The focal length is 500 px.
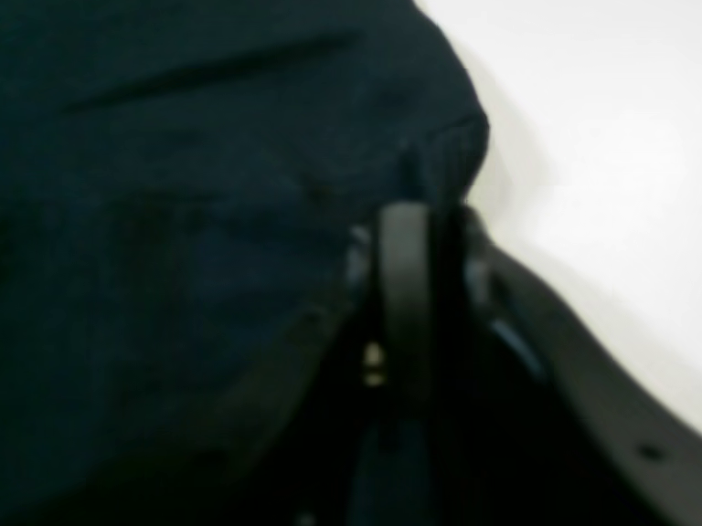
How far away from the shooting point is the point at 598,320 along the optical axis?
3.99 inches

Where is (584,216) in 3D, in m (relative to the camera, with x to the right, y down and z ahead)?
(0.053, -0.011, 0.107)

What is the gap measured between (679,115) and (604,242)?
35 millimetres

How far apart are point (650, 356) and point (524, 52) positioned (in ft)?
0.257

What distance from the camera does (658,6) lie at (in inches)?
4.42

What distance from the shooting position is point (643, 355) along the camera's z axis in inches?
3.82

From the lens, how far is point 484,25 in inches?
4.88

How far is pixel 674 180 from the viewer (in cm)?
10.3

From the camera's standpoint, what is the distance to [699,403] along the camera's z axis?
92mm

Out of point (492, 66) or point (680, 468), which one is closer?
point (680, 468)

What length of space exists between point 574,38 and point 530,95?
1.8 cm

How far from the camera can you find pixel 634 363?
97 mm

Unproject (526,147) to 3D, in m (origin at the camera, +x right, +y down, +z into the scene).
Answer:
(0.042, -0.027, 0.114)

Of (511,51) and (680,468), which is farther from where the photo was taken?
(511,51)

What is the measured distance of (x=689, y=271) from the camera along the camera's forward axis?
3.84 inches

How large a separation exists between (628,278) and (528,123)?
1.70 inches

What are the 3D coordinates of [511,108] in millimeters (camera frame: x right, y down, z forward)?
(39, -37, 118)

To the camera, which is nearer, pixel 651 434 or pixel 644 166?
pixel 651 434

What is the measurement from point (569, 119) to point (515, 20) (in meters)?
0.030

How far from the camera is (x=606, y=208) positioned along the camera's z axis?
10.6 centimetres
